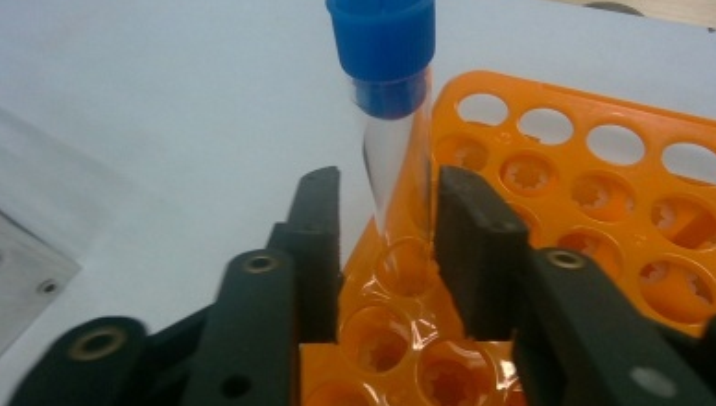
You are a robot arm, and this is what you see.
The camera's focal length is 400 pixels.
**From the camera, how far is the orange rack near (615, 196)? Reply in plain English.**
Looks like 0.12 m.

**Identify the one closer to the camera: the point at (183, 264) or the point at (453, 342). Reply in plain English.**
Pretty sure it's the point at (453, 342).

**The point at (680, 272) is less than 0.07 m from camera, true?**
no

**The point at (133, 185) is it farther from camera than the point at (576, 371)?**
yes

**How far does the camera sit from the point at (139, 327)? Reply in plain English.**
I'd say 0.06 m.

